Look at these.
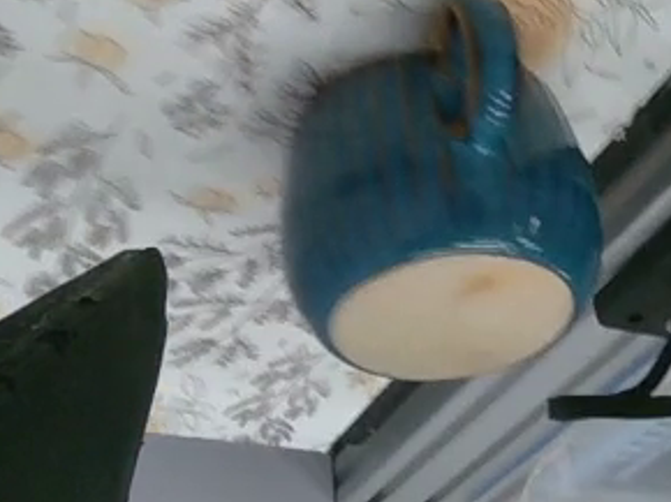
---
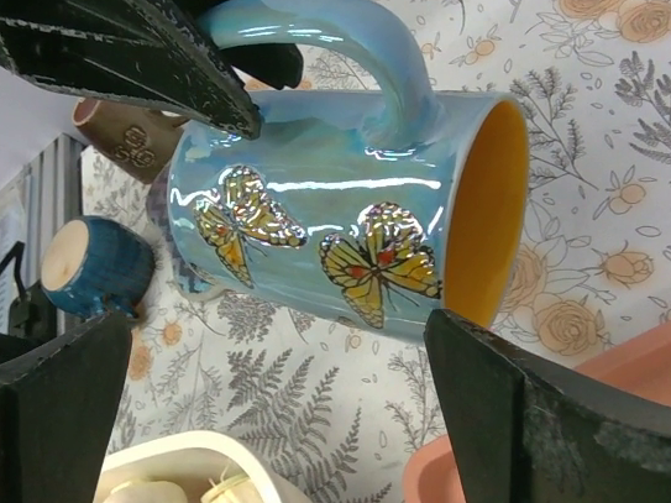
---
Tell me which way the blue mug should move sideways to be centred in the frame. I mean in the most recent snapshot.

right

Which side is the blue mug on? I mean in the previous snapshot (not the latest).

right

